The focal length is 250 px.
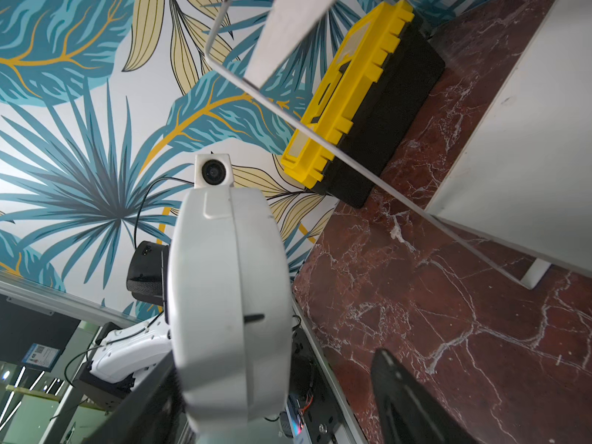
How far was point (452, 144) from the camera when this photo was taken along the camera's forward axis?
0.438 meters

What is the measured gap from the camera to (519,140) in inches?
7.07

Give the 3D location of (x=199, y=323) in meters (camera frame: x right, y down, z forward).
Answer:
(-0.032, 0.031, 0.080)

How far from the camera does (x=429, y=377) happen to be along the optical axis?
32.0 centimetres

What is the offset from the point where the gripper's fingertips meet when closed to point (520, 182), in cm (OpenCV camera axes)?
(14.7, -7.3, 7.2)

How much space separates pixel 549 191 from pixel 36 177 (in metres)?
0.807

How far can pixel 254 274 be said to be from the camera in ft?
0.292

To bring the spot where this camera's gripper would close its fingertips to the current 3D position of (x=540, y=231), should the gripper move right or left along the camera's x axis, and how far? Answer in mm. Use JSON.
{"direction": "right", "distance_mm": 142}

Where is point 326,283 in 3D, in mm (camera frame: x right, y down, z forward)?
(65, 127, 566)

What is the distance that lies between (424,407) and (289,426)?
0.511 metres

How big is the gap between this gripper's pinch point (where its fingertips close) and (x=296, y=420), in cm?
47.0

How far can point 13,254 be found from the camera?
536mm

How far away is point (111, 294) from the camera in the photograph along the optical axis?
62.9 cm

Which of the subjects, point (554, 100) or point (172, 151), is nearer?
point (554, 100)

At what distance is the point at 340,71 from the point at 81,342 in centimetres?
100.0

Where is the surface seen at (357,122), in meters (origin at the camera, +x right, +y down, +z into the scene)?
(0.118, -0.180, 0.493)

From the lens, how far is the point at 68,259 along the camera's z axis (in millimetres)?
575

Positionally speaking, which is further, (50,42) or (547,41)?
(50,42)

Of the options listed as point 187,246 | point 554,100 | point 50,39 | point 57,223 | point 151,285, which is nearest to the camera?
point 187,246

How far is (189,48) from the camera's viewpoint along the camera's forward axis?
0.535 meters

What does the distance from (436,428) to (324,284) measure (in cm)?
51.5

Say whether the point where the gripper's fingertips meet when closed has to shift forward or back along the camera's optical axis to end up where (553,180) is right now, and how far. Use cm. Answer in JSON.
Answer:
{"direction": "forward", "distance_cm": 5.9}

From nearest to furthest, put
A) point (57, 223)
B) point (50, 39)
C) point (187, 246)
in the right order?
point (187, 246) < point (50, 39) < point (57, 223)

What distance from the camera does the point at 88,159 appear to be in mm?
529

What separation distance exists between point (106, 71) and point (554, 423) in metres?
0.816

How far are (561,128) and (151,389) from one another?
24.1cm
